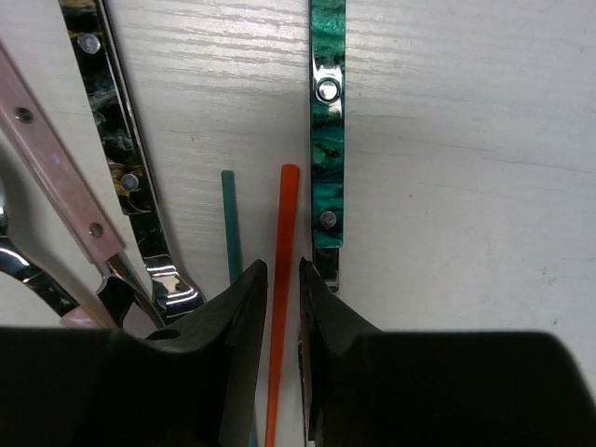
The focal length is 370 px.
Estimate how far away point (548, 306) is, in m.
0.17
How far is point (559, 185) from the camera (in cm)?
14.9
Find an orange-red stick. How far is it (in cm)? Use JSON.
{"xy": [291, 171], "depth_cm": 14.2}
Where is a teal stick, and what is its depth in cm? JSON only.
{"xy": [228, 185], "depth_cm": 14.4}
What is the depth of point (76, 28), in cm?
11.7
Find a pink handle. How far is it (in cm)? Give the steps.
Location: (25, 125)
Endpoints: (30, 166), (63, 146)
Size in the image = √((63 - 30)² + (166 - 146)²) = 39 px
Real size ≈ 1.3 cm
Distance from the camera = focal length × real size / size in the image = 370 × 1.3 / 39 = 12.3 cm
